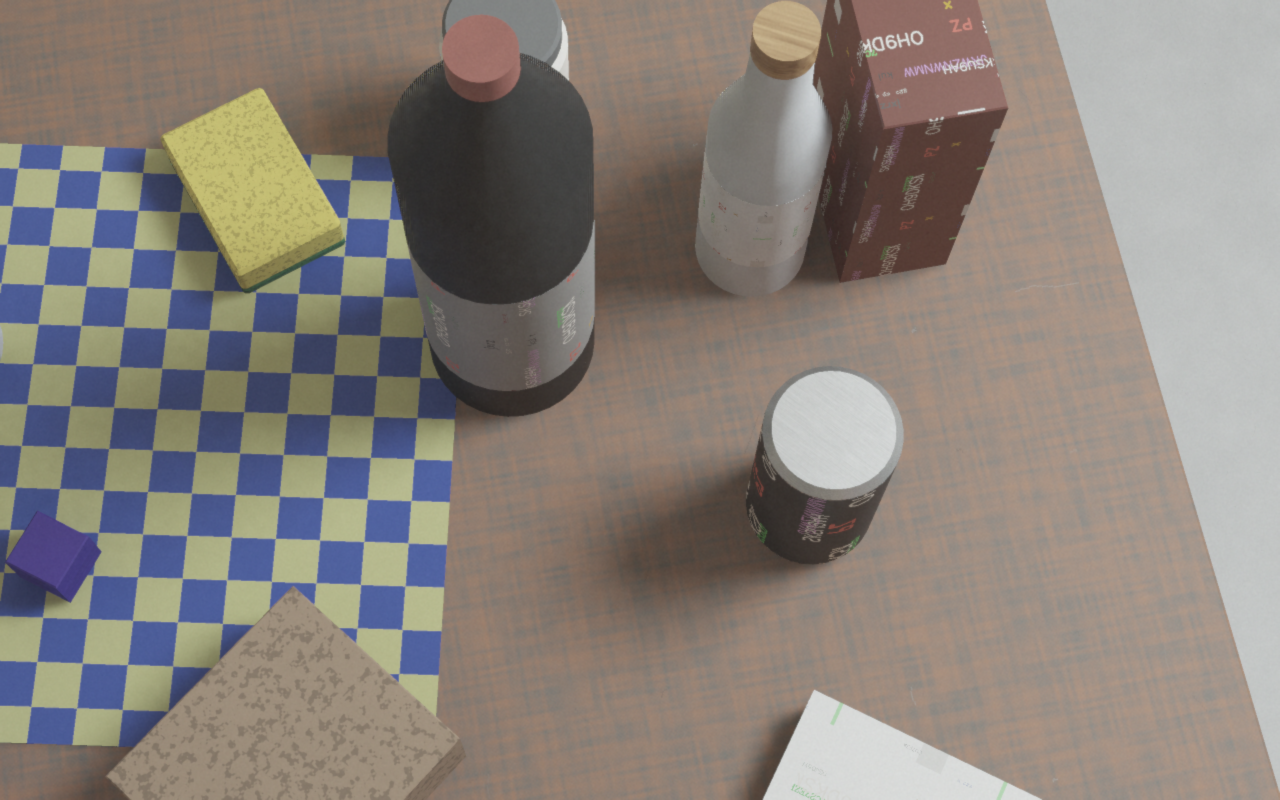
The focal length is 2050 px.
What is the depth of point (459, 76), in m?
0.795
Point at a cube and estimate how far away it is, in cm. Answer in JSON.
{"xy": [53, 556], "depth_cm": 101.7}
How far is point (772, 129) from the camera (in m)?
0.947
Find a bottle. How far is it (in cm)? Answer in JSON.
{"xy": [764, 159], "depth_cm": 96.3}
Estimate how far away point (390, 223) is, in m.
1.114
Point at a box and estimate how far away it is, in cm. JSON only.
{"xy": [903, 128], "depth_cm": 94.1}
